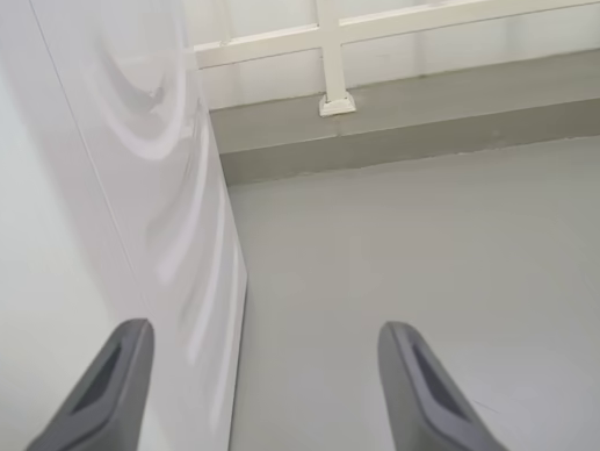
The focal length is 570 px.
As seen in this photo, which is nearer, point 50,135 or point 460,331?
point 50,135

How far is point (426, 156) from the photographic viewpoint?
3.784ft

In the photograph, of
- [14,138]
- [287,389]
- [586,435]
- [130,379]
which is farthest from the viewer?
[287,389]

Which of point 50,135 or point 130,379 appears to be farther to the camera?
point 50,135

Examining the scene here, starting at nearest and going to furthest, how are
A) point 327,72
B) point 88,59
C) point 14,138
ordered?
point 14,138 → point 88,59 → point 327,72

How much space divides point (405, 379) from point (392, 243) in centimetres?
83.9

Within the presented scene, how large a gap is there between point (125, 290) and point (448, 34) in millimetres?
1116

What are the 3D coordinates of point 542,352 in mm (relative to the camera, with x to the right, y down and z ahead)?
(283, 151, 683)

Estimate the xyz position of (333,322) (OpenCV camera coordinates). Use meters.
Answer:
(0.045, 0.134, 0.785)

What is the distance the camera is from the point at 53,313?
348 millimetres

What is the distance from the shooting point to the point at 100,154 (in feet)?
1.201

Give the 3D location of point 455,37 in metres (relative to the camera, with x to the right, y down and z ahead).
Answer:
(0.327, -0.397, 1.304)

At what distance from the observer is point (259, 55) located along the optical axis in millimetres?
1198

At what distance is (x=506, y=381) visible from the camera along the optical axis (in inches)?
25.70

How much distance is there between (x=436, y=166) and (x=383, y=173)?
99 millimetres

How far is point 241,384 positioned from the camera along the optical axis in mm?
705

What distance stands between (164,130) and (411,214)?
0.566m

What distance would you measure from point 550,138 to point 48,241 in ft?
3.361

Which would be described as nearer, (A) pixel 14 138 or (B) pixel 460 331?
(A) pixel 14 138

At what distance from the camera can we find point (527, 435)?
588 millimetres

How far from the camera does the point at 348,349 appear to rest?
2.414 ft

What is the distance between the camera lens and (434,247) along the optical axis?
0.899 meters

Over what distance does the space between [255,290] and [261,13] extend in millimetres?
608
